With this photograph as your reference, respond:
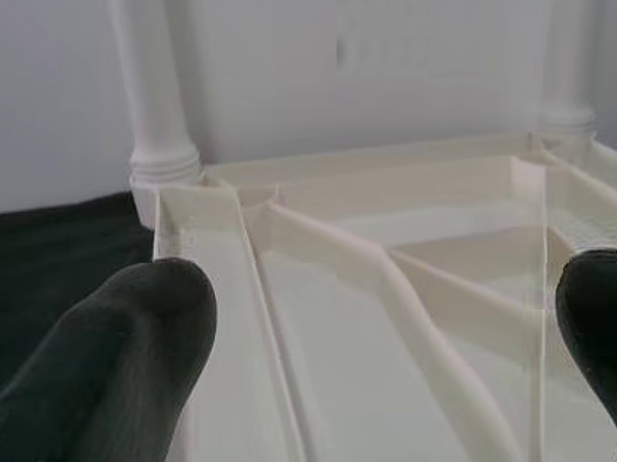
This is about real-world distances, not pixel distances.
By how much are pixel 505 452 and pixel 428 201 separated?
10.14 inches

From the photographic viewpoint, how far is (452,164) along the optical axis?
445mm

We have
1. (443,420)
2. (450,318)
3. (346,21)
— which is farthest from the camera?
(346,21)

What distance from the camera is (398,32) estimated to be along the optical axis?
0.482m

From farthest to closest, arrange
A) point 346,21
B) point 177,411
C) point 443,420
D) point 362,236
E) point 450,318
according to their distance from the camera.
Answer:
point 346,21, point 362,236, point 450,318, point 443,420, point 177,411

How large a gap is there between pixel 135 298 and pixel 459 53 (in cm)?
46.7

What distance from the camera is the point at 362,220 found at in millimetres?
408

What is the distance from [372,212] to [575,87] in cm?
22.2

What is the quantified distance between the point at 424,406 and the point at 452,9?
1.206ft

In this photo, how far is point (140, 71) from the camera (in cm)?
41.8

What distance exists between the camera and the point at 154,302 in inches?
3.22

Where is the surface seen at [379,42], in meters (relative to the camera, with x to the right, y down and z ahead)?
(0.059, -0.154, 0.483)

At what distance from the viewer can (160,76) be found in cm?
42.7

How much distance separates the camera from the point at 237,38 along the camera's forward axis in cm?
46.7

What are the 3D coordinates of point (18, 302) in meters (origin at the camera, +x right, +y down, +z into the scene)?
(-0.172, 0.043, 0.356)

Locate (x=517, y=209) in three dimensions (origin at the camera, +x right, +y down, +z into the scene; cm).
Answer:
(14.5, -1.4, 39.8)

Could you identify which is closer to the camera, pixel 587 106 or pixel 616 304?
pixel 616 304

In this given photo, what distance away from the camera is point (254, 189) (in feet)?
1.406

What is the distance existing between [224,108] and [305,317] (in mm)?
253

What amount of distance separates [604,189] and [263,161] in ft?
0.827

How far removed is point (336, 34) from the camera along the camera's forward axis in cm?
47.7

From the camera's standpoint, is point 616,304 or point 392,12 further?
point 392,12
